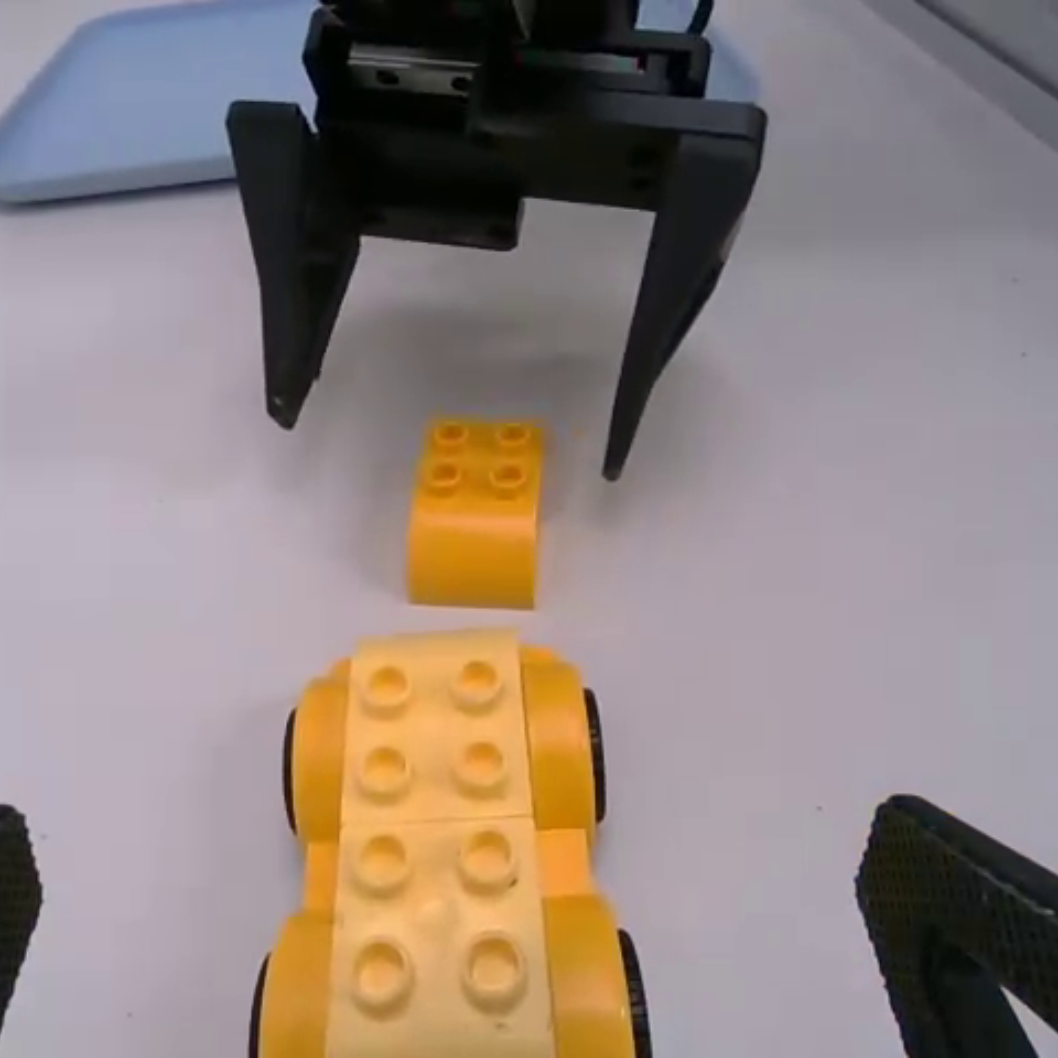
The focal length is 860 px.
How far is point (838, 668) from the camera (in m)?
0.199
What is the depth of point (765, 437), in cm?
25.5
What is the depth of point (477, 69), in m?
0.205
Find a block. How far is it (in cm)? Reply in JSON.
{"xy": [472, 532], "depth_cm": 21.1}
